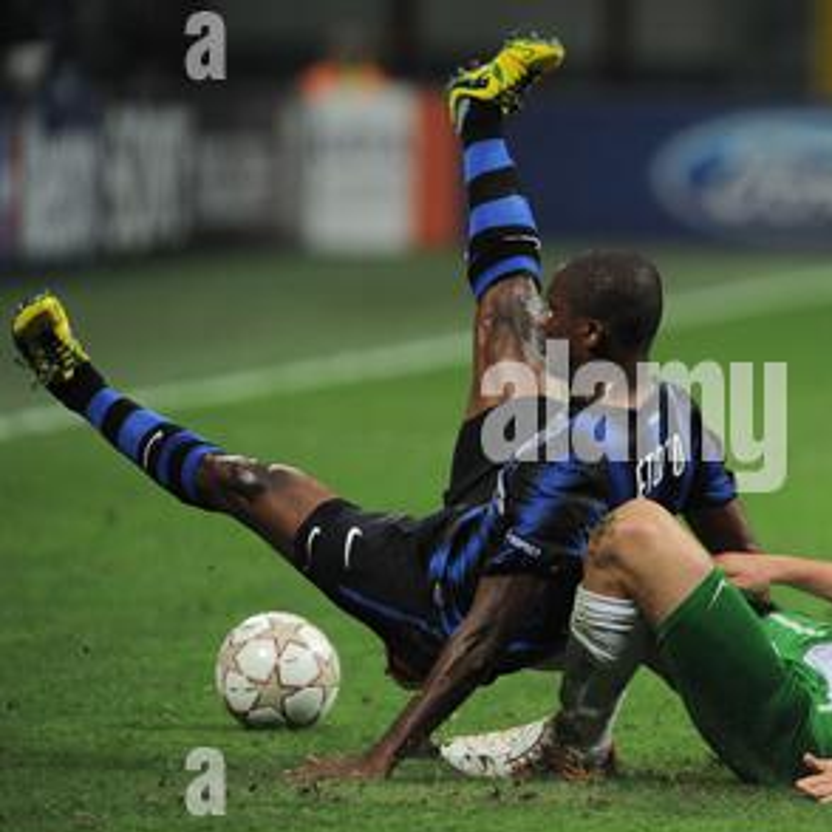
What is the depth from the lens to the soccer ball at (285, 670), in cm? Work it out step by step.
Edges: (214, 670), (341, 670)
Actual size across the line of sight ~ 32.7 cm
Size in the image = 341 - 214 = 127 px
Focal length ~ 5840 px
Depth = focal length * actual size / size in the image = 5840 * 32.7 / 127 = 1503.7 cm
